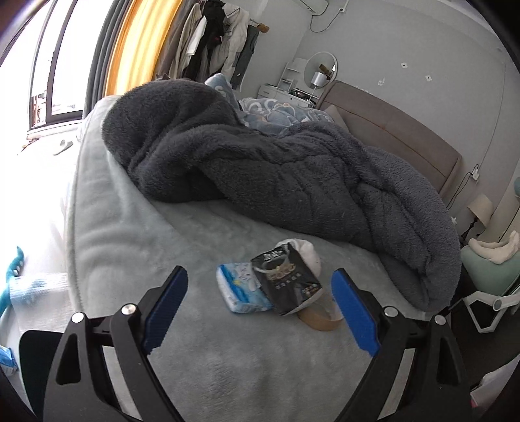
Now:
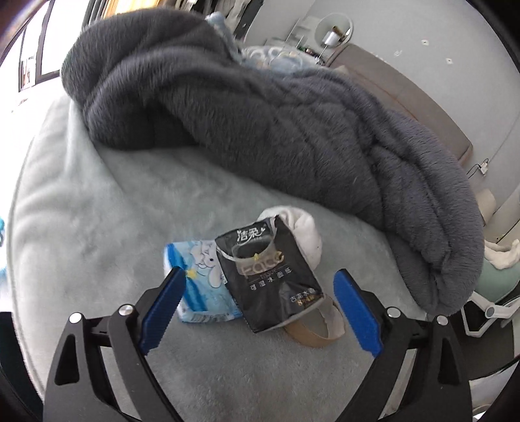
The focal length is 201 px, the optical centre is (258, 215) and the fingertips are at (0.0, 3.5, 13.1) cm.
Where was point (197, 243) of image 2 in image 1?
[238, 264]
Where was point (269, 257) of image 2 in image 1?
[286, 268]
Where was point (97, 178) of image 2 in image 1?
[158, 223]
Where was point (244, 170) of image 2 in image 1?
[261, 217]
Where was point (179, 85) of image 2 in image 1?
[215, 158]
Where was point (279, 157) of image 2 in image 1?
[285, 204]
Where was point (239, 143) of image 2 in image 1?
[257, 197]
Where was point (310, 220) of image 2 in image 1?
[310, 245]
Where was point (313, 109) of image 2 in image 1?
[306, 163]
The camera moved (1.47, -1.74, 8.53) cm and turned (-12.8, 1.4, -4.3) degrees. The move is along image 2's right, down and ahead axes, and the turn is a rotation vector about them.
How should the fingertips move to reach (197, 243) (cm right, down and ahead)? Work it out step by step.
Match in image 1: (238, 264)
Lens distortion: small
Without the rotation = (238, 264) rotated by (12.8, -1.4, 4.3) degrees = (232, 217)
Parallax in x = 232 − 197 = 35 px
Pixels from centre = 232 − 258 = -26 px
Depth = (focal length × move right − pixels from centre × move ahead) / parallax = (201 × 1.47 − (-26) × 8.53) / 35 = (295.47 − (-221.78)) / 35 = 517.25 / 35 = 14.8 cm
Right of the camera ≈ -4.7 cm
Down from the camera ≈ 2.2 cm
From the fingertips = (right, down, depth) − fingertips = (-4.7, 2.2, 14.8) − (0.0, 3.5, 13.1) = (-4.7, -1.3, 1.7) cm
Would closing now pinch that exact spot? no
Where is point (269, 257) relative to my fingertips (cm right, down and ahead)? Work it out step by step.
Match in image 1: (286, 268)
Lens distortion: small
Without the rotation = (286, 268) rotated by (12.8, -1.4, 4.3) degrees = (278, 224)
Parallax in y = 224 − 257 = -33 px
Pixels from centre = 224 − 215 = 9 px
Depth = (focal length × move down − pixels from centre × move ahead) / parallax = (201 × (-1.74) − 9 × 8.53) / (-33) = (-349.74 − 76.77) / (-33) = -426.51 / (-33) = 12.9 cm
Right of the camera = (x − centre x) × depth / focal length = (269 − 258) × 12.9 / 201 = 0.7 cm
Down from the camera = (y − centre y) × depth / focal length = (257 − 215) × 12.9 / 201 = 2.7 cm
From the fingertips = (right, down, depth) − fingertips = (0.7, 2.7, 12.9) − (0.0, 3.5, 13.1) = (0.7, -0.8, -0.2) cm
Would closing now pinch that exact spot? yes
